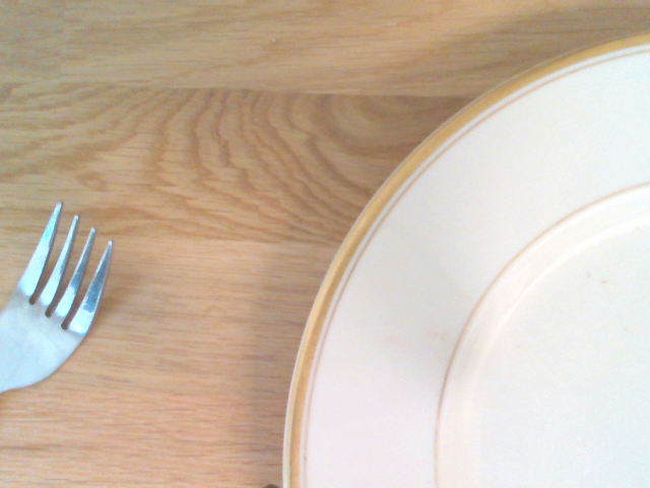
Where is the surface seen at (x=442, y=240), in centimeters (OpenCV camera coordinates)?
(3.4, 0.1, 18.2)

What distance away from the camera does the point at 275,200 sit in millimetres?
206

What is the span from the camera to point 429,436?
0.601 ft

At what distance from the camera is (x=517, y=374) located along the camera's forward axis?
0.627 ft

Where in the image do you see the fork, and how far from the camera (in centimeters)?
(28, 338), 20.1 centimeters

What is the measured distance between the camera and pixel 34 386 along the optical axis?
0.202 meters

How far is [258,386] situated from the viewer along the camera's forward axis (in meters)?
0.202

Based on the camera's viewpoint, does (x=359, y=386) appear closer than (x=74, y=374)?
Yes

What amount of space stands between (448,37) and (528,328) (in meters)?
0.100

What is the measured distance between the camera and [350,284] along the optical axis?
0.179 metres

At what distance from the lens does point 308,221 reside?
0.674ft

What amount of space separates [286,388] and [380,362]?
0.038 m

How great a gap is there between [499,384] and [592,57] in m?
0.102

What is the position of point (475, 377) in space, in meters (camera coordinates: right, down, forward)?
(0.045, 0.042, 0.188)

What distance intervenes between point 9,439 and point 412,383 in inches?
5.19

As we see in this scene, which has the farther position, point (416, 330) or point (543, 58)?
point (543, 58)

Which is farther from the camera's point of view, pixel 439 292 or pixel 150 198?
pixel 150 198

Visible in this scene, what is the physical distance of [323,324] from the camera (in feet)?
0.584
